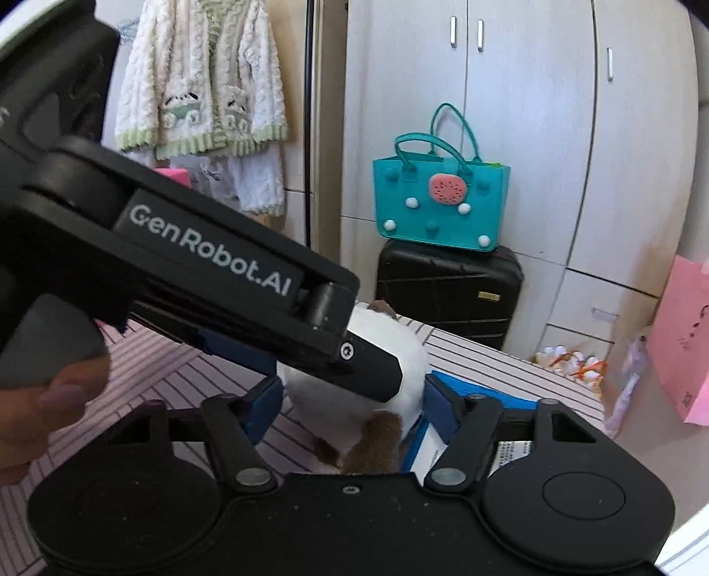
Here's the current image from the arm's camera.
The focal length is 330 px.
Estimate depth: the cardigan @ (x=199, y=102). Use millimetres. Tell me briefly.
I'd say 753 millimetres.
Camera-to-point (x=589, y=230) range? Use millimetres. Tell me briefly.
Somewhere near 695 millimetres.
I'm trying to tell which is farther from the camera, point (x=477, y=218) or point (x=248, y=165). Tell me briefly.
I think point (x=248, y=165).
Quick one: depth of point (x=613, y=402)? Use millimetres. Tell me briefly.
It's roughly 696 millimetres from the lens.
As seen in the photo, which lies farther from the camera: point (x=359, y=238) or point (x=399, y=230)? Tell me briefly.
Farther: point (x=359, y=238)
Under 400 millimetres from the camera, point (x=88, y=409)?
yes
Find the real distance, not the image one, between the cardigan @ (x=199, y=102) and point (x=248, y=165). Use millimetres. Tell me briefly.
About 347 millimetres, straight-line.
